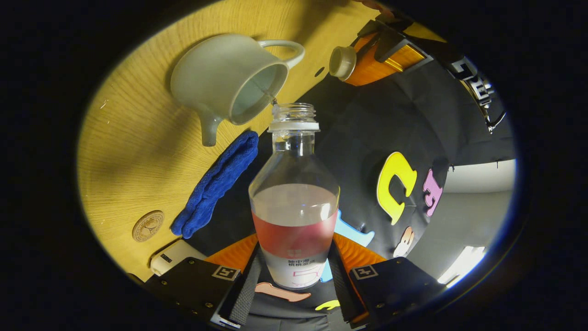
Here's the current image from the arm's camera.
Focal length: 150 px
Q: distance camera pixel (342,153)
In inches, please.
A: 19.2
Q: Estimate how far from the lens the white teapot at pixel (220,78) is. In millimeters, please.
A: 59
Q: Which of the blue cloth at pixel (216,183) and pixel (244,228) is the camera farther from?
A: pixel (244,228)
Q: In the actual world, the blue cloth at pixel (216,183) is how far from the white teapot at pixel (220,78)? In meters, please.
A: 0.288
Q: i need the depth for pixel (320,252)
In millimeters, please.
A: 90
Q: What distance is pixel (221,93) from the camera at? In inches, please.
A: 2.5
